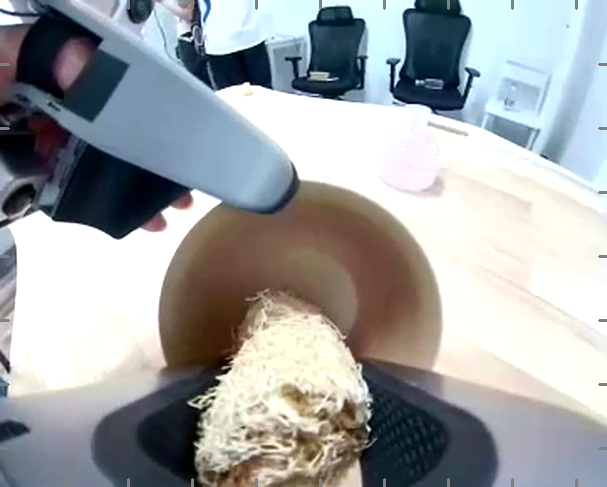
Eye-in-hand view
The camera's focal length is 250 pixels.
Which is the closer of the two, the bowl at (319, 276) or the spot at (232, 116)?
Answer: the spot at (232, 116)
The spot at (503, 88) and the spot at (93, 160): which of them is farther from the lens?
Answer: the spot at (503, 88)
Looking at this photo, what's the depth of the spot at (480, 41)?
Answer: 137.0 cm
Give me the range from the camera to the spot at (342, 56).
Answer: 186.5 cm
